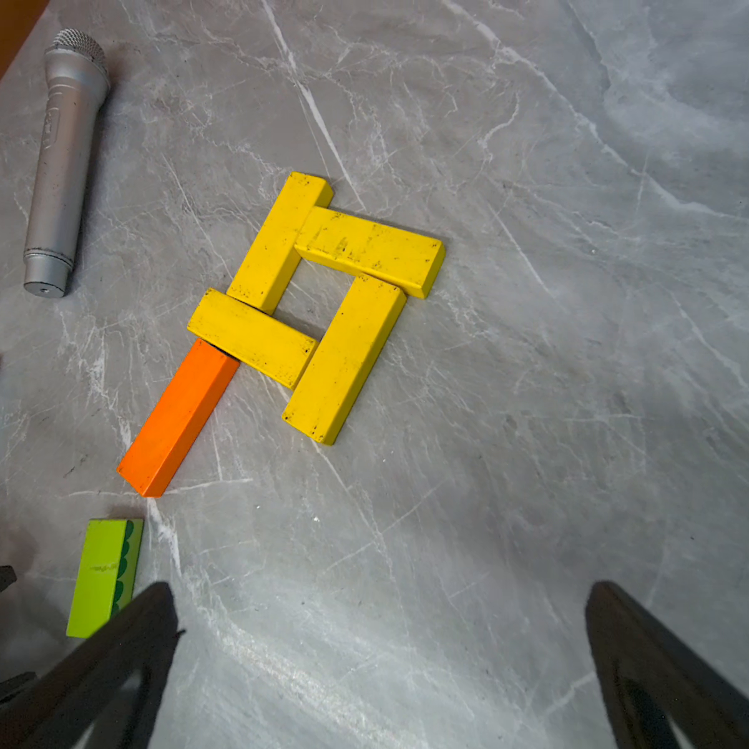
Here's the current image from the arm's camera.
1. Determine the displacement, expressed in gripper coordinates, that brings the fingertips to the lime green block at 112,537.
left by 15.7 centimetres; down by 10.3 centimetres; forward by 11.3 centimetres
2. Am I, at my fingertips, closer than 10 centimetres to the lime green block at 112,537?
no
